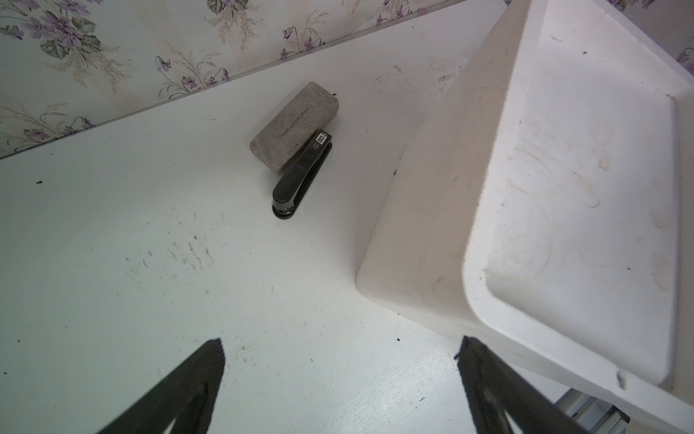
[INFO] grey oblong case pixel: (294, 126)
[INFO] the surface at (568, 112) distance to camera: 175 millimetres
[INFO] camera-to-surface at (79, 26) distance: 309 millimetres
